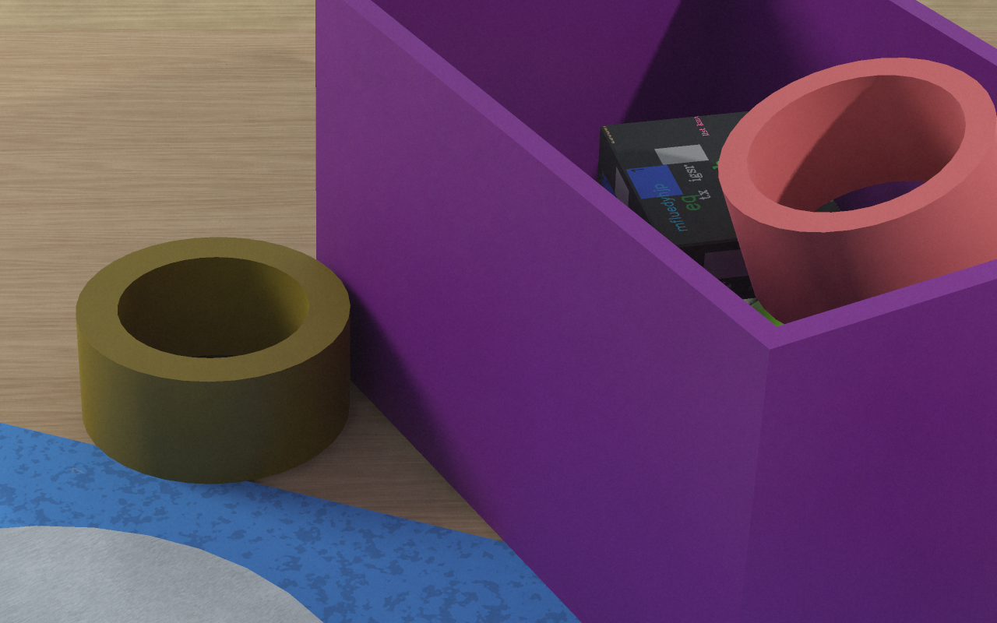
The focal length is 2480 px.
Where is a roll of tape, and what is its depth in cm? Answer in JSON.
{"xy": [218, 396], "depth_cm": 94.6}
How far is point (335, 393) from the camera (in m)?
0.984
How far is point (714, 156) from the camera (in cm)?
95.1
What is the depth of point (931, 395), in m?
0.801
